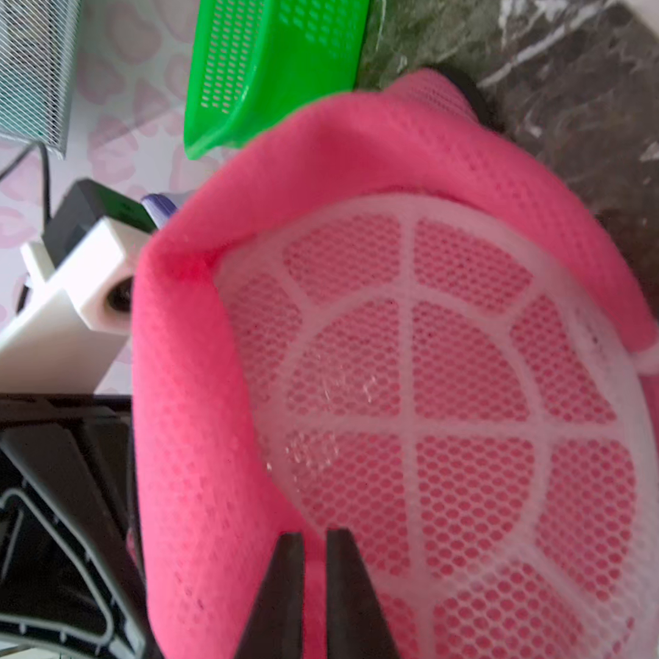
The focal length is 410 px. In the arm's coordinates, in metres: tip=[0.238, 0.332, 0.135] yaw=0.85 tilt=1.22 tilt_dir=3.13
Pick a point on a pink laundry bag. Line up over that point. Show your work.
Pink laundry bag: pixel (402, 373)
Going straight down, the gripper lands at: (319, 555)
Error right in the image ≈ 0.001 m
Error up in the image ≈ 0.044 m
Image right, in the arm's axes = (cos(yaw), sin(yaw)) = (cos(0.85), sin(0.85)) = (0.660, 0.751)
Image up, in the arm's axes = (-sin(yaw), cos(yaw)) = (-0.751, 0.660)
Move = error right · image right + error up · image up = 0.001 · (0.660, 0.751) + 0.044 · (-0.751, 0.660) = (-0.032, 0.030) m
Goal = tip + move = (0.238, 0.332) + (-0.032, 0.030) = (0.206, 0.362) m
Distance to move = √((-0.032)² + 0.030²) = 0.044 m
Already lined up (within 0.02 m)? 0.044 ≥ 0.02, so no
